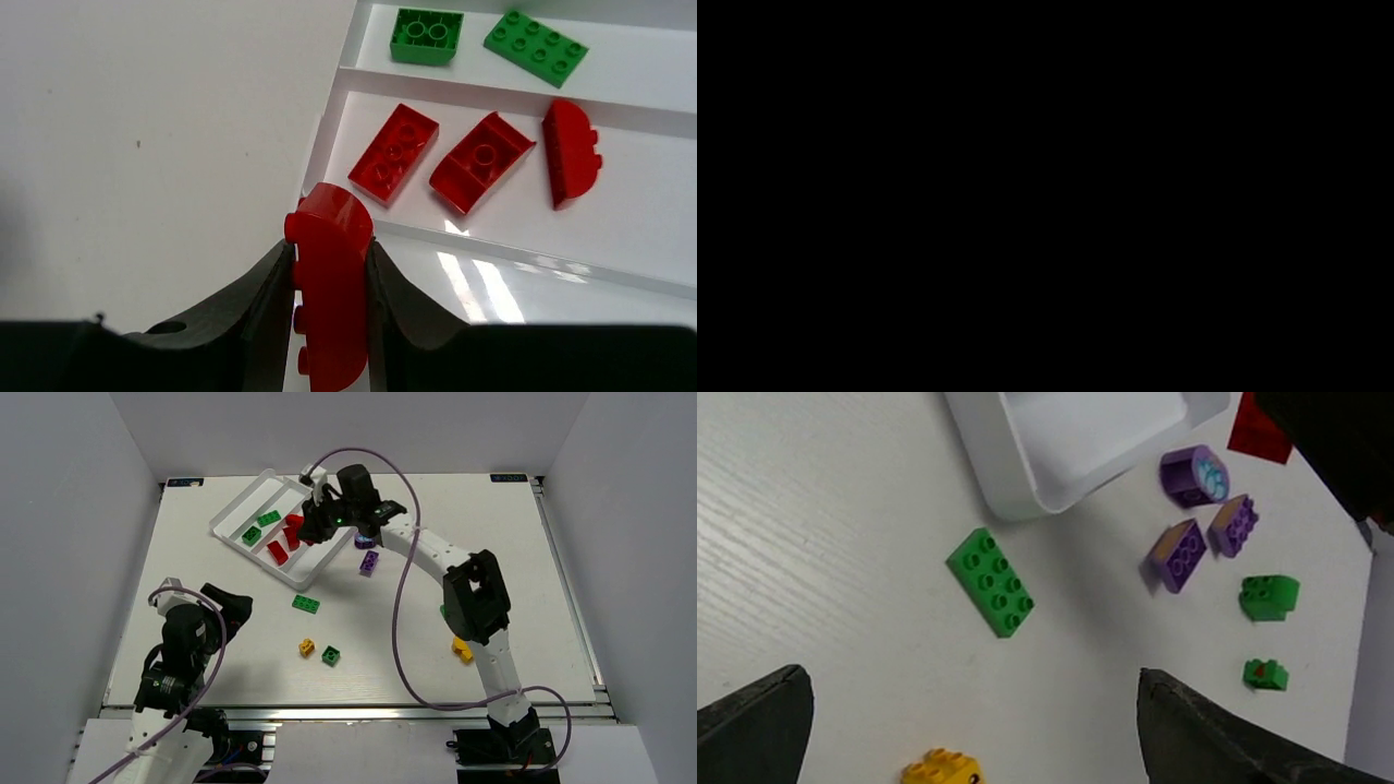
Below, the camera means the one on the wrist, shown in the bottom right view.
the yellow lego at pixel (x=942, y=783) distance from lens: 12 inches
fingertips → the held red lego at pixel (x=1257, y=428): 9 inches
